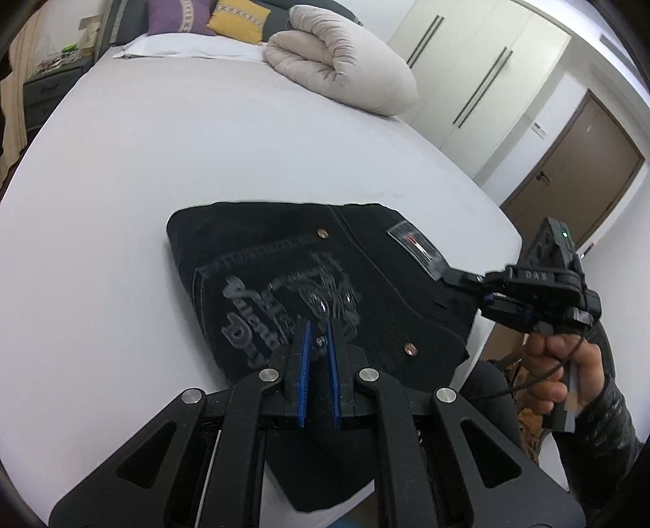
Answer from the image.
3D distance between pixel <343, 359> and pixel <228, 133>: 57.4cm.
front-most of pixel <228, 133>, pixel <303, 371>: Pixel <303, 371>.
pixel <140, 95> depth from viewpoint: 47.4cm.
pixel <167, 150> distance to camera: 38.3cm.
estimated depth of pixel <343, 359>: 9.2cm.
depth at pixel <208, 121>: 49.8cm.
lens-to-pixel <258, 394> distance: 6.9cm.
